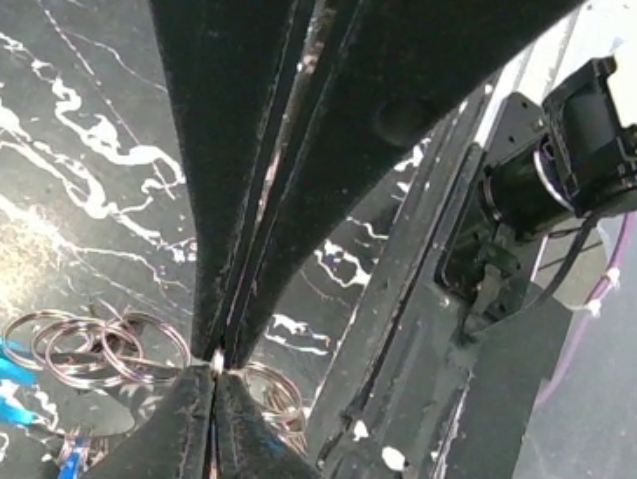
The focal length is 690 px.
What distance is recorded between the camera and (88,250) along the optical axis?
1.293 feet

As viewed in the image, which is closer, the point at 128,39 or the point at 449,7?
the point at 449,7

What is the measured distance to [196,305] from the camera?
0.135 m

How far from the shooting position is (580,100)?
445 millimetres

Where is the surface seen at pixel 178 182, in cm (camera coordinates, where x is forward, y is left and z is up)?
(43.8, 9.0, 3.6)

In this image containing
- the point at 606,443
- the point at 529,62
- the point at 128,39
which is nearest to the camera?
the point at 128,39

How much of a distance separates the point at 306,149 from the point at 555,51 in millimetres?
610

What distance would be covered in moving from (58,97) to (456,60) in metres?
0.388

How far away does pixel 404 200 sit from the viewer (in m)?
0.520

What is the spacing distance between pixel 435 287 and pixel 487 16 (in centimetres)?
43.9

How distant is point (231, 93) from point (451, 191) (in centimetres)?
46.7

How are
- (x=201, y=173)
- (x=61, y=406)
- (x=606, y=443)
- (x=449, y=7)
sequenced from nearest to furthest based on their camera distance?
(x=449, y=7) → (x=201, y=173) → (x=61, y=406) → (x=606, y=443)

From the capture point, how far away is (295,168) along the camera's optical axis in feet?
0.337

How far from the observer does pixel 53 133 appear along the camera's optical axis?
410mm

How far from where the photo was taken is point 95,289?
1.273ft

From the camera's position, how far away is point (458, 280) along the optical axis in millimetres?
508

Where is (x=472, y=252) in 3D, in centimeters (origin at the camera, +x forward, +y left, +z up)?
(52.1, -11.1, -1.1)

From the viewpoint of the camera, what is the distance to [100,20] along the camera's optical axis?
1.490 feet

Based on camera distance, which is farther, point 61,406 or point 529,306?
point 529,306

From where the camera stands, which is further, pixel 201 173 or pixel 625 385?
pixel 625 385

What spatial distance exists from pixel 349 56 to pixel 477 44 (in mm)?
14

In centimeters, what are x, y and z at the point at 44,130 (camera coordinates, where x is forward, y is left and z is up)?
(40.8, 16.8, 6.8)
